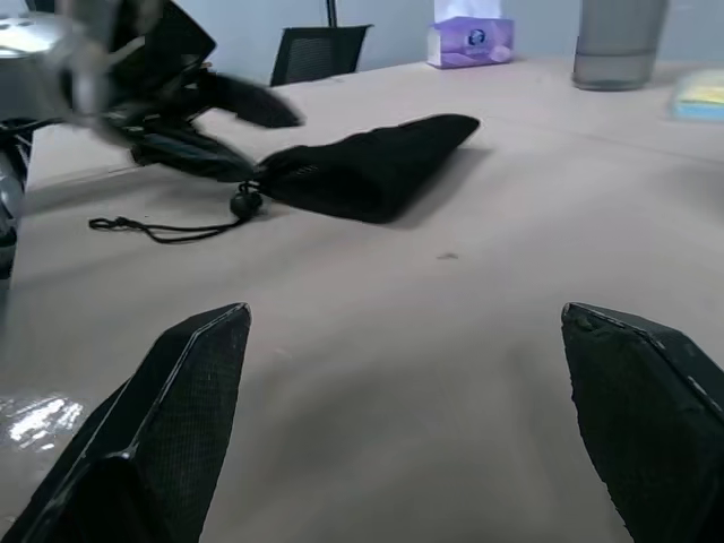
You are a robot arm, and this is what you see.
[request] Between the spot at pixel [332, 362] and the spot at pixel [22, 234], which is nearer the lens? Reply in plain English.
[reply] The closer one is the spot at pixel [332, 362].
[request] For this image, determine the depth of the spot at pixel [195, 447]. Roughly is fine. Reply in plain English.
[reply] About 3in.
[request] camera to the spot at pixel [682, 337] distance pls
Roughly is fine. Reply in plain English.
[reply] It's roughly 3in from the lens.
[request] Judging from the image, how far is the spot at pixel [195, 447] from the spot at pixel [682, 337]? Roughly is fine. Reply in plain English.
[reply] Estimated: 3in.
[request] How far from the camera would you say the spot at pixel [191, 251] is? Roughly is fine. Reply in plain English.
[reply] 9in or so.
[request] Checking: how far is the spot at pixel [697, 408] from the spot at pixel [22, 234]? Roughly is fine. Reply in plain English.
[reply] That's roughly 13in.
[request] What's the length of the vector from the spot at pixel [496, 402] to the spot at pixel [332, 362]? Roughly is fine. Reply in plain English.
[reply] 2in or so.
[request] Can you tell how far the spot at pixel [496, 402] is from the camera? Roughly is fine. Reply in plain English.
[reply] 5in from the camera.
